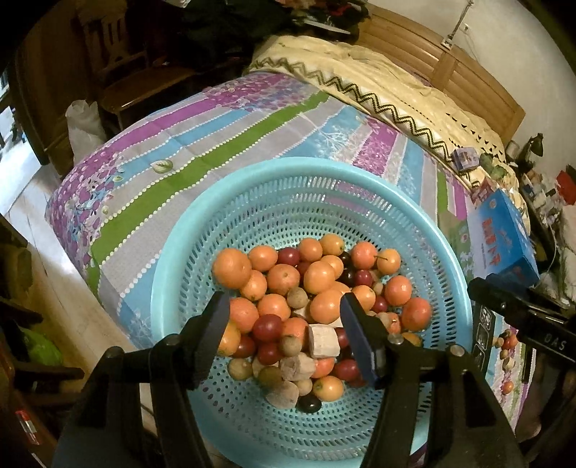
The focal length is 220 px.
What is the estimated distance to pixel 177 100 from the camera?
74.2 cm

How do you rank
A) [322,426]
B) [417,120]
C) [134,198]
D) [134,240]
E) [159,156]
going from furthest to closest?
[417,120] → [159,156] → [134,198] → [134,240] → [322,426]

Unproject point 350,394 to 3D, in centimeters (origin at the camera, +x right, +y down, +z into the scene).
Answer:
(8.0, 19.4, 22.2)

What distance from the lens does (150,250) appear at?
0.252 metres

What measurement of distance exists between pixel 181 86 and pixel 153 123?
1.734 feet

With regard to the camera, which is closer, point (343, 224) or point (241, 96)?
point (343, 224)

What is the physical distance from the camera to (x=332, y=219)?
1.031ft

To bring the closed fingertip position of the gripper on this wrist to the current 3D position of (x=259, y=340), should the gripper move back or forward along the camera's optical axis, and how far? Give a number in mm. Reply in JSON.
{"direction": "forward", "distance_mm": 78}

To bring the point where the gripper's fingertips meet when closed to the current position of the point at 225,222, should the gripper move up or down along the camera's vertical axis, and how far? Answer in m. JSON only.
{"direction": "up", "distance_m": 0.054}

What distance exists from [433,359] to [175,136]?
0.494 metres

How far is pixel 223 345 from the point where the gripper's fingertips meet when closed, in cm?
9.7

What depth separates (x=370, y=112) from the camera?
2.064 ft

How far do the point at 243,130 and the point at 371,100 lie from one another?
0.487 m

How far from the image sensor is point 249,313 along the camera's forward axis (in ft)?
0.717

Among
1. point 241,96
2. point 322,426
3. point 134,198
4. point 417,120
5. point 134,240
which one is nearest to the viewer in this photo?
point 322,426

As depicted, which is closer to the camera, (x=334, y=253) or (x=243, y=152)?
(x=334, y=253)

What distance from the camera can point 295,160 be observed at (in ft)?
0.836

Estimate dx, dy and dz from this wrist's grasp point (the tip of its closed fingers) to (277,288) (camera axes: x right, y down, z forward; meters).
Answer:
(-0.012, 0.021, 0.124)

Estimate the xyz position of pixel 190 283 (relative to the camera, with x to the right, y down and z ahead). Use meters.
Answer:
(-0.086, 0.038, 0.180)

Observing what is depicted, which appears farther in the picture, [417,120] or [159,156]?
[417,120]

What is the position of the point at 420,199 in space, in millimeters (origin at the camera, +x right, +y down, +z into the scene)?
(321, -98, 459)

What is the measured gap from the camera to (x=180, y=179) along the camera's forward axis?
322 mm

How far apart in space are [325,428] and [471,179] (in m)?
0.886

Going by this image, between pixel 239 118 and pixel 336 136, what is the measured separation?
0.774 feet

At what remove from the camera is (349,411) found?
20.1 centimetres

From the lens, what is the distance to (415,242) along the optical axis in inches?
10.95

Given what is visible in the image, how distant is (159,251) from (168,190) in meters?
0.106
